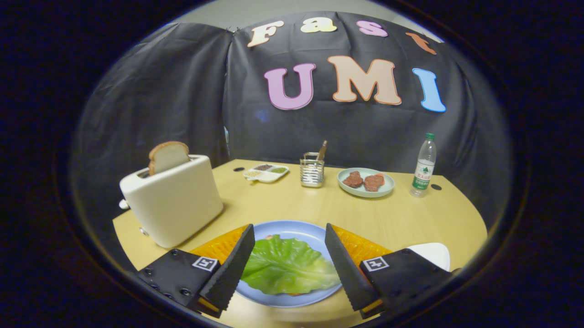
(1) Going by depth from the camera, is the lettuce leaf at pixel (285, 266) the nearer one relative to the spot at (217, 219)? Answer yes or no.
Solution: Yes
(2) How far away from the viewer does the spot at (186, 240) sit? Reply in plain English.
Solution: The distance between the camera and the spot at (186, 240) comes out to 221 mm.
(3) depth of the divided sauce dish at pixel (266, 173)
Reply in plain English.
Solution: The distance from the camera to the divided sauce dish at pixel (266, 173) is 577 mm.
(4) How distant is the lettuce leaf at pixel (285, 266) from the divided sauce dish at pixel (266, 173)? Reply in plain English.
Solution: Taking depth into account, the divided sauce dish at pixel (266, 173) and the lettuce leaf at pixel (285, 266) are 434 mm apart.
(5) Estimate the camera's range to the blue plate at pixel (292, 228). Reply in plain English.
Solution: In this image, the depth of the blue plate at pixel (292, 228) is roughly 277 mm.
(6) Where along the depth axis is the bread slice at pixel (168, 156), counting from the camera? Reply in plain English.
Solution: From the viewpoint of this photo, the bread slice at pixel (168, 156) is 206 mm away.
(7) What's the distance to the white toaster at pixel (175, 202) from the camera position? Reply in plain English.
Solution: The distance between the camera and the white toaster at pixel (175, 202) comes out to 204 mm.
